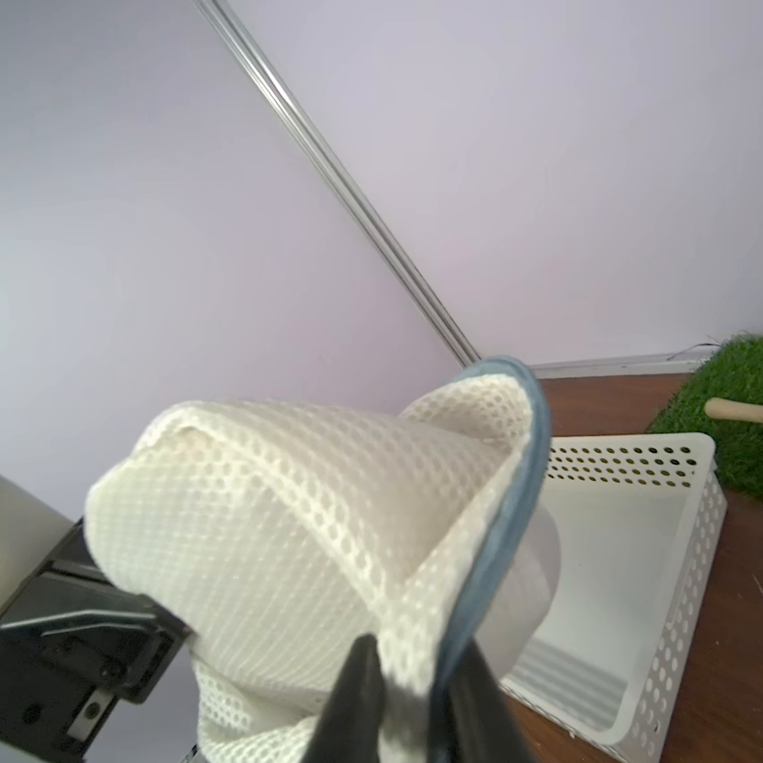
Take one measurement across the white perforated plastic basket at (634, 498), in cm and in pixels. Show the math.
Actual span: about 26.0 cm
Opposite edges: (582, 738), (647, 435)
Span in pixels = sqrt((647 - 582)^2 + (738 - 435)^2) = 310 px
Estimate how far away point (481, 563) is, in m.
0.085
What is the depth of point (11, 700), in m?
0.175
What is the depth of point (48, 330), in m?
0.627
